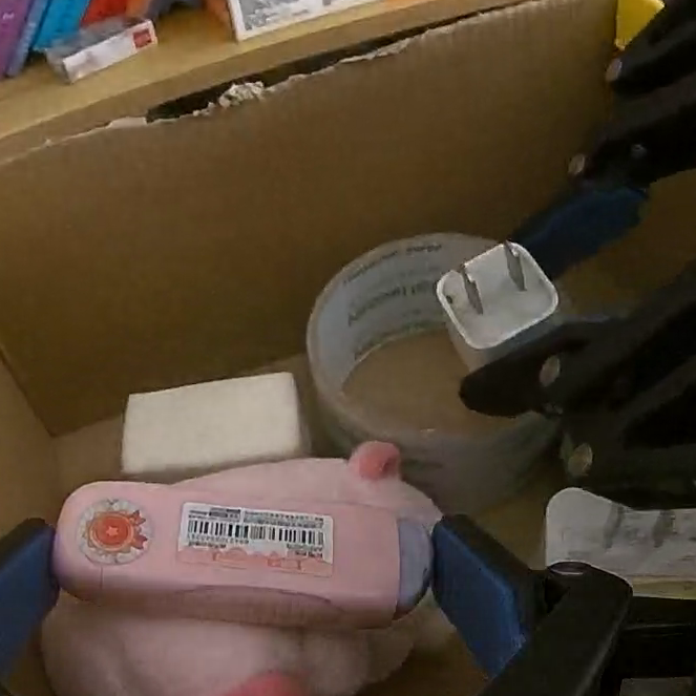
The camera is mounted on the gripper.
Prompt: How far is the tape roll from where the picture was taken?
Options: 262.1 cm | 56.8 cm | 122.0 cm | 26.5 cm
Response: 26.5 cm

Prompt: Tell me which of the white plug charger at (500, 296) and the pink eraser is more distant from the lens.
Options: the white plug charger | the pink eraser
Response: the white plug charger

Prompt: how wide would u say the pink eraser is
Response: 2.4 cm

Prompt: The pink eraser — how long is it?
Options: 7.0 cm | 2.0 cm | 3.7 cm | 13.0 cm
Response: 7.0 cm

